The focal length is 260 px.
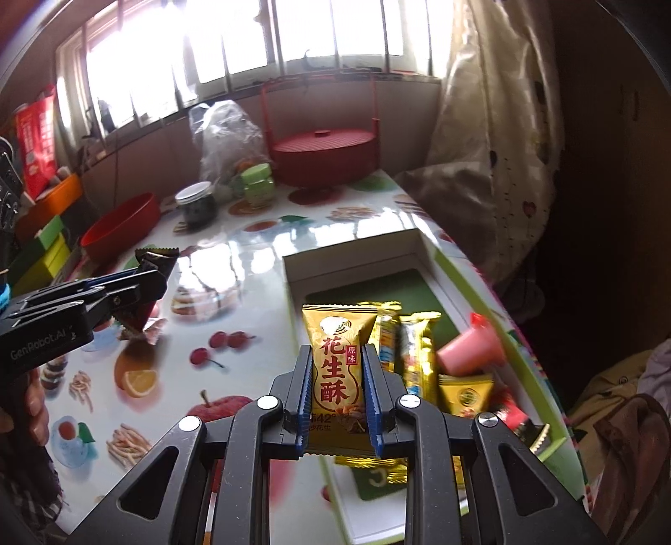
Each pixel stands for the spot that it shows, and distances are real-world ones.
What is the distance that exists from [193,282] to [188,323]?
6.7 cm

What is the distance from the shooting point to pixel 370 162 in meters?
0.47

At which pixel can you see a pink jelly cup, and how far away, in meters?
[469,352], 0.158 meters

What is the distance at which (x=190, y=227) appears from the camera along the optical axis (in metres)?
0.41

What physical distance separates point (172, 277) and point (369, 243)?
26.4 cm

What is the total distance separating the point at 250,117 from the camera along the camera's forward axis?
0.51 m

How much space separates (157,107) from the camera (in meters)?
0.45

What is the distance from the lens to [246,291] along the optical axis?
271 mm

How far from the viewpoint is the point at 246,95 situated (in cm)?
48.8

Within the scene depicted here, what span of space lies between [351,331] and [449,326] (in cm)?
13.1

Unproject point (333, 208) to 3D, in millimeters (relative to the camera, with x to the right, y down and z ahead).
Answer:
(-2, -119, 386)

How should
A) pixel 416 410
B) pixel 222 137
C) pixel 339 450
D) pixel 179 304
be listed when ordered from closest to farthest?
pixel 416 410 < pixel 339 450 < pixel 179 304 < pixel 222 137

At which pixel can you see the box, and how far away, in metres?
(352, 256), 0.264 metres

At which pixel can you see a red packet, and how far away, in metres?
[516, 415], 0.123 metres

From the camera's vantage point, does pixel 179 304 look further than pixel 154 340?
Yes

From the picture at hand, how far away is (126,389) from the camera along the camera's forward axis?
185 mm

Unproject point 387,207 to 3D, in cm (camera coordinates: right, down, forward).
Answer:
(8.0, -11.7, 37.1)

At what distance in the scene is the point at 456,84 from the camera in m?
0.48

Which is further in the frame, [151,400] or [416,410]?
[151,400]

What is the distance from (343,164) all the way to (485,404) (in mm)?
430

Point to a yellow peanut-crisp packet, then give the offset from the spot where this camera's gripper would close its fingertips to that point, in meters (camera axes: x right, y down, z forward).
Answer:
(335, 377), offset (-0.001, 0.002, -0.027)
